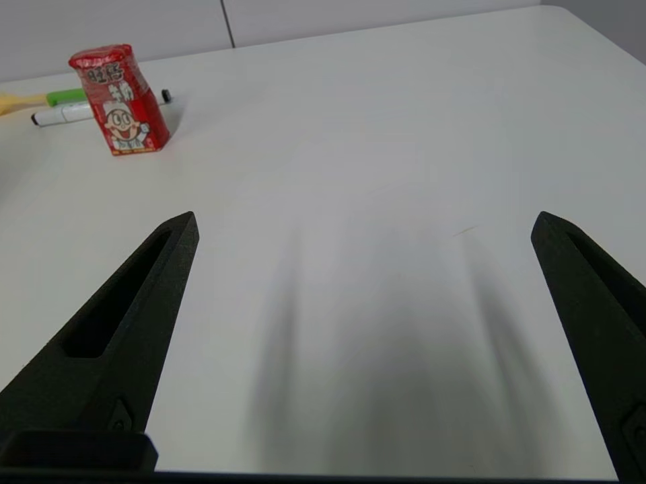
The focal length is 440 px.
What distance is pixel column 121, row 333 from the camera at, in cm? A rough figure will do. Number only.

8

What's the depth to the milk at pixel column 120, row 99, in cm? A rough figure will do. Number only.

35

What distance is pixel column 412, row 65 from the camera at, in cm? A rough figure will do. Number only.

47

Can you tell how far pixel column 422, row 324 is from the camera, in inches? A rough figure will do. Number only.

9

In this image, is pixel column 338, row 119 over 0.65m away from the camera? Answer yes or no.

no

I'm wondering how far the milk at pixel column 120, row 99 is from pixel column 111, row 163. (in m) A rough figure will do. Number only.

0.06

